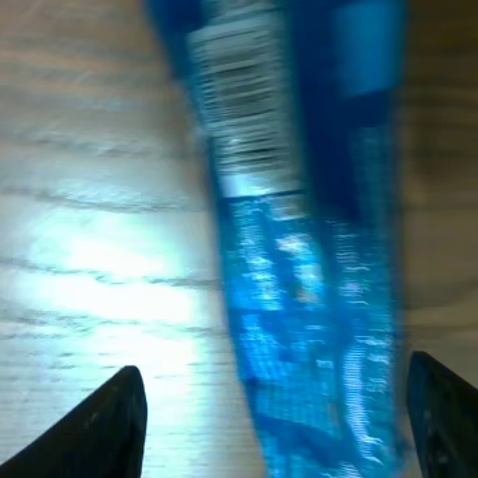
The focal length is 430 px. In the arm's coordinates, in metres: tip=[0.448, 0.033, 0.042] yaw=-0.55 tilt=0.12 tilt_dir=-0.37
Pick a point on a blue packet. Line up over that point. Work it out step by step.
Blue packet: pixel (290, 247)
Where the gripper would land: (247, 289)
Gap right in the image ≈ 0.013 m
Gap up in the image ≈ 0.015 m
Image right, in the arm's axes = (cos(yaw), sin(yaw)) = (cos(-0.55), sin(-0.55)) = (0.853, -0.523)
Image up, in the arm's axes = (-sin(yaw), cos(yaw)) = (0.523, 0.853)
Move = gap right * image right + gap up * image up = 0.013 * (0.853, -0.523) + 0.015 * (0.523, 0.853) = (0.019, 0.006) m
New position = tip + move = (0.448, 0.033) + (0.019, 0.006) = (0.467, 0.039) m
Distance to move = sqrt(0.019^2 + 0.006^2) = 0.01992 m
Already lined up (within 0.02 m)? 0.01992 < 0.02, so yes
